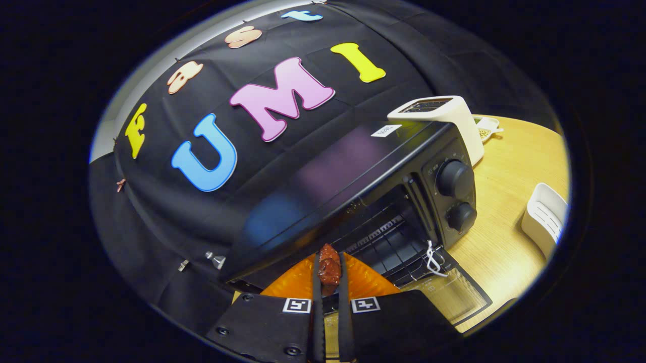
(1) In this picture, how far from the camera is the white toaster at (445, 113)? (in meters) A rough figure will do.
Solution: 0.19 meters.
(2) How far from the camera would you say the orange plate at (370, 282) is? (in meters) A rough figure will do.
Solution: Around 0.09 meters.
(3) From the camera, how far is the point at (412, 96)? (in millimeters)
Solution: 612 millimeters.
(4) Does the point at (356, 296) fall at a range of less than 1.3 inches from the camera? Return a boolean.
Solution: False
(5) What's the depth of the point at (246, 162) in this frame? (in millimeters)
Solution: Estimated at 613 millimeters.
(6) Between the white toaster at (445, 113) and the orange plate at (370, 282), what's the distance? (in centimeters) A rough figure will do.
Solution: roughly 28 centimeters
